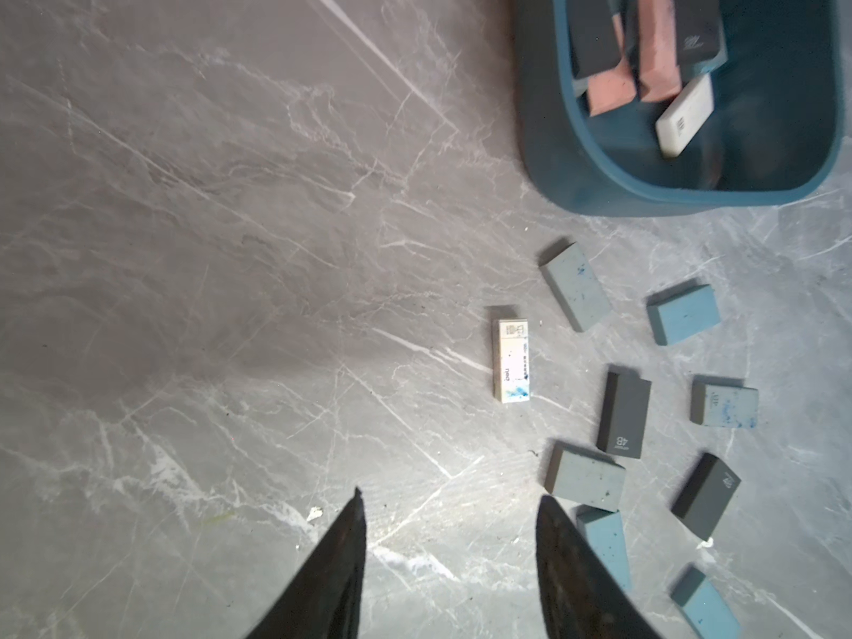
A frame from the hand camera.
Toward the white eraser at (x=683, y=118), does the dark grey eraser at (x=627, y=393) need to move up or down in the image?
up

Is the dark grey eraser at (x=627, y=393) narrow enough to fit between fingers that open to 40 millimeters?
yep

Image-space vertical direction needed to move the white eraser at (x=683, y=118) onto the light blue eraser at (x=687, y=313): up or down?
down

